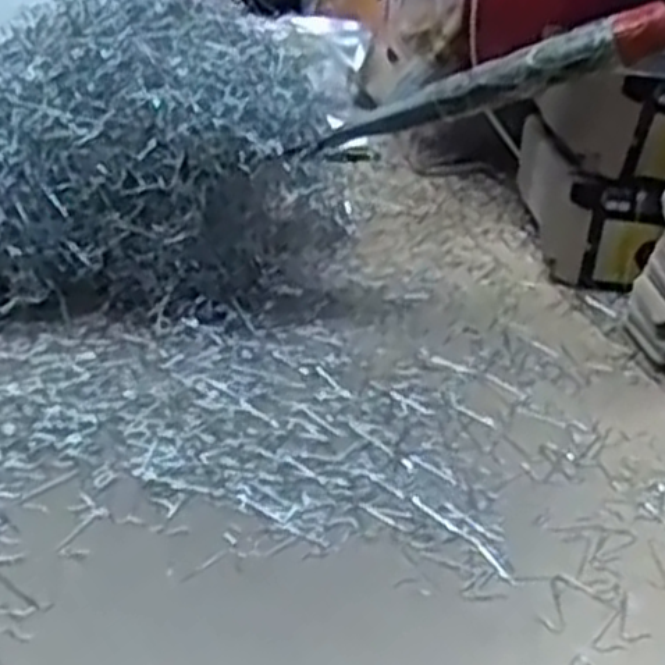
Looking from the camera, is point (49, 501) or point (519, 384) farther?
point (519, 384)

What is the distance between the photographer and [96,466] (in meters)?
0.556

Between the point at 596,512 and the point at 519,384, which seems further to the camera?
the point at 519,384

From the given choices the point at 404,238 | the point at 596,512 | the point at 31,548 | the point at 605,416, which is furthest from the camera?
the point at 404,238

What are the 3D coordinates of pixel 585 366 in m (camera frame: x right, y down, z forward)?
(0.155, 0.021, 0.670)

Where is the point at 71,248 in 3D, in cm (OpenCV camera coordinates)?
(-15.1, -4.8, 65.4)

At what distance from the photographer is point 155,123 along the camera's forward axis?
624mm

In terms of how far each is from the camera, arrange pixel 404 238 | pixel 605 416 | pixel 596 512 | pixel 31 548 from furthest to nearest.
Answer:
pixel 404 238 > pixel 605 416 > pixel 596 512 > pixel 31 548

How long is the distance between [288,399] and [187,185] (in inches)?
5.45

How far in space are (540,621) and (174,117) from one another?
336 mm

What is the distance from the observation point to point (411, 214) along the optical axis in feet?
2.689

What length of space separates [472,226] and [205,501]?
359 mm

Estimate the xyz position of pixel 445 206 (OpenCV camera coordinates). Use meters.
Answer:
(0.086, -0.095, 0.840)

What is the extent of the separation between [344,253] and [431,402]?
0.565ft

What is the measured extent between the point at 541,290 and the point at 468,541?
267mm

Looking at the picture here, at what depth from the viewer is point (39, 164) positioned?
2.065ft

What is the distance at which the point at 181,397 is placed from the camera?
24.03 inches

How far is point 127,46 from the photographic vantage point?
633 mm

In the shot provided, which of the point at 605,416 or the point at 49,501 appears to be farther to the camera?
the point at 605,416

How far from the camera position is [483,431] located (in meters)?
0.608

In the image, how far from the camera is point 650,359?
0.666m

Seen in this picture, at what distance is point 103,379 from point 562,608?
0.280m

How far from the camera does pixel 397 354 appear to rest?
669 mm
